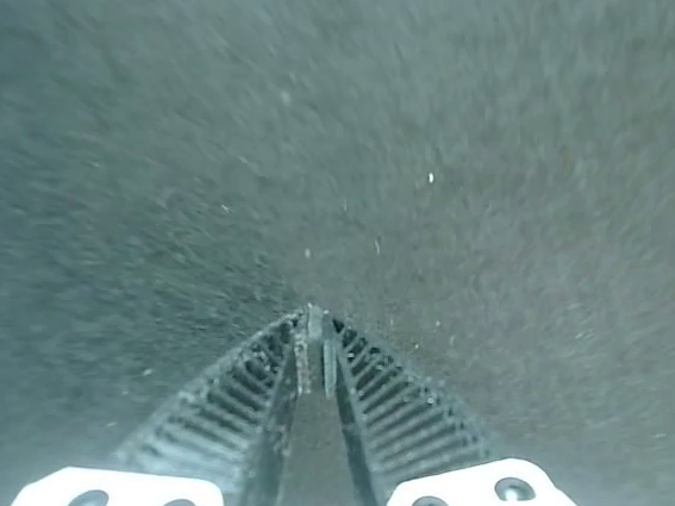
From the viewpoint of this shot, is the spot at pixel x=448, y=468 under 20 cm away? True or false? True
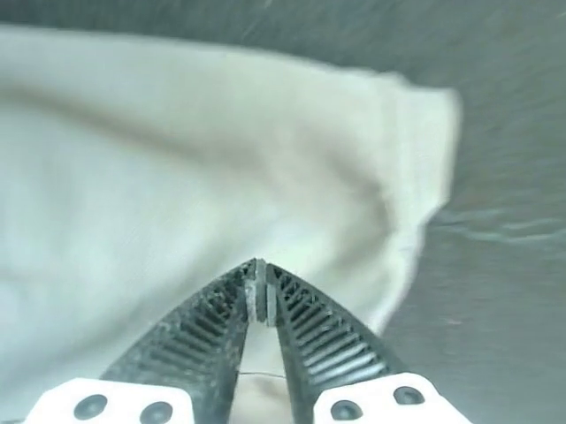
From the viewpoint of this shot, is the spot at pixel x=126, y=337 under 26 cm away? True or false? True
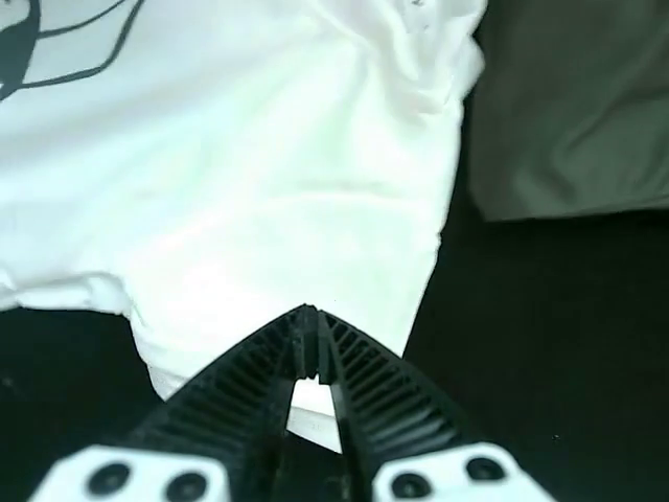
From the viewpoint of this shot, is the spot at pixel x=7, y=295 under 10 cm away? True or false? False
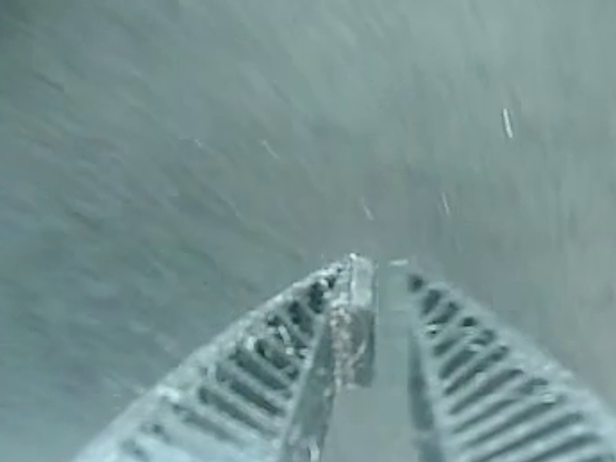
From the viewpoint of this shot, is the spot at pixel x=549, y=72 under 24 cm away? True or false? True
